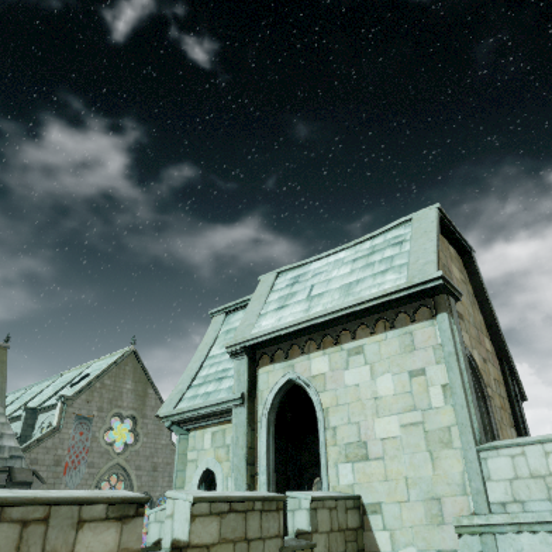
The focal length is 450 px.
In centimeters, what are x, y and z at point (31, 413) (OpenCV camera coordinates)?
(-2209, 1282, 4360)

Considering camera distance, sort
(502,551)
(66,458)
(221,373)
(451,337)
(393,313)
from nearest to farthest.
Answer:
(502,551)
(451,337)
(393,313)
(221,373)
(66,458)

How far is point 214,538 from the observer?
6.83m

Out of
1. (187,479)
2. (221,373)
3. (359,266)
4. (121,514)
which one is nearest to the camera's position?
(121,514)

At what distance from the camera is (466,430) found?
9.06m

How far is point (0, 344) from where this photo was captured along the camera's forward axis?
102 ft

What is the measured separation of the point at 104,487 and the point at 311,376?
49.6 metres

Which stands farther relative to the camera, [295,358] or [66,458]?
[66,458]

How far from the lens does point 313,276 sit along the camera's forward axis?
14.0 meters

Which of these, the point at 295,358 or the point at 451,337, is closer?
the point at 451,337

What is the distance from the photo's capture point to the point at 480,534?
8.23 m

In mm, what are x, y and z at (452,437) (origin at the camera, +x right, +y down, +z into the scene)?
(3800, 3479, 9244)

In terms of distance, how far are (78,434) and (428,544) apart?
3774 centimetres

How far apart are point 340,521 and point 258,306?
6.91 meters

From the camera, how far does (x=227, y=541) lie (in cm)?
700

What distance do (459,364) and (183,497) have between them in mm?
6317

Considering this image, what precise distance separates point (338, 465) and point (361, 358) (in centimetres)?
263

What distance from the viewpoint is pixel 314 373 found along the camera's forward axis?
12170 mm

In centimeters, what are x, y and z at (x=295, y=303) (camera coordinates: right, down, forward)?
(64, 88, 1331)

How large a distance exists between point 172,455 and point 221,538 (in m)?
42.9

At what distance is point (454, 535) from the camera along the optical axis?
8570 mm

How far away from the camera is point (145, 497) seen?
616cm

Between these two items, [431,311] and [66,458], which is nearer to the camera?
[431,311]
